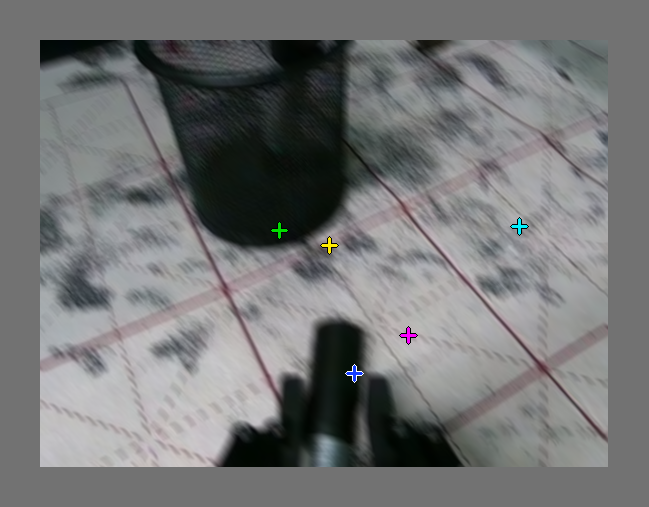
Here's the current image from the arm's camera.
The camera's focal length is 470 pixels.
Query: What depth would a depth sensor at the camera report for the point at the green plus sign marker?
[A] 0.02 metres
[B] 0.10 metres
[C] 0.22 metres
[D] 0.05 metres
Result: C
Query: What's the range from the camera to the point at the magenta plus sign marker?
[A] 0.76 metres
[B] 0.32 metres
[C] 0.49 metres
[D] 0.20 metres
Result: D
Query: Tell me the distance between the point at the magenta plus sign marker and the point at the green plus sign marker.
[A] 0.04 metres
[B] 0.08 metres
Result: B
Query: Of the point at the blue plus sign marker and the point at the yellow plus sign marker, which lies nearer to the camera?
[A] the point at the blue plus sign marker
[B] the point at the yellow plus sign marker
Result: A
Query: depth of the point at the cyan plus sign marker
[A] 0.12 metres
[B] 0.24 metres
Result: B
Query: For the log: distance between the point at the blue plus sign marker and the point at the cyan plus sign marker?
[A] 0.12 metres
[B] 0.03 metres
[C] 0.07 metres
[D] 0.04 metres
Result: A
